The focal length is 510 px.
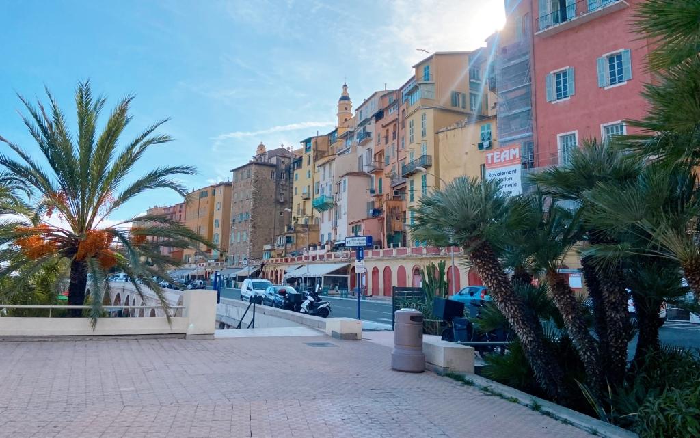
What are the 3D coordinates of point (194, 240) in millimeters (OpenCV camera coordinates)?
(-3987, 543, 13133)

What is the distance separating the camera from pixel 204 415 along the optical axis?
544 centimetres

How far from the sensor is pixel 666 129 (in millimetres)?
4285

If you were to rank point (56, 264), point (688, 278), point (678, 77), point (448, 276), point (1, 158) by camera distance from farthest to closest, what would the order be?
point (448, 276)
point (56, 264)
point (1, 158)
point (688, 278)
point (678, 77)

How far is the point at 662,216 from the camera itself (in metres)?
4.97

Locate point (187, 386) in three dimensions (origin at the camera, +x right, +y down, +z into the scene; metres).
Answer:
(-2.17, 2.24, 6.86)

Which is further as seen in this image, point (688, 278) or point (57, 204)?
point (57, 204)

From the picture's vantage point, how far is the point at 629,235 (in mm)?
6203

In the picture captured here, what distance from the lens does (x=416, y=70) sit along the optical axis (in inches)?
2062

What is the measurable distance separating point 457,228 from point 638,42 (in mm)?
26830

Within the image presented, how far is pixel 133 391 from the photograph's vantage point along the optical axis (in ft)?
21.1

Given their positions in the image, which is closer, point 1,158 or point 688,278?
point 688,278

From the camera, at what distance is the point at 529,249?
24.3 ft

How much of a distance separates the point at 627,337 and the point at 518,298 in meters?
1.62

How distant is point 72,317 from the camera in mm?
11625

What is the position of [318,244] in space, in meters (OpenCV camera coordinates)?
(-4.33, 3.62, 71.38)

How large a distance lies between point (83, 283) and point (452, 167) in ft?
115

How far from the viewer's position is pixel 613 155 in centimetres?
741

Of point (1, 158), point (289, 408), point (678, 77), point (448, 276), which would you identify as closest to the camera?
point (678, 77)

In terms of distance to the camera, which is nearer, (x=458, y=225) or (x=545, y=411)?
(x=545, y=411)

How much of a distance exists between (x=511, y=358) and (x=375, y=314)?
1775 cm

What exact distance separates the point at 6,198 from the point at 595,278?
41.6 ft

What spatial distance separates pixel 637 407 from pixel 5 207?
12642 mm
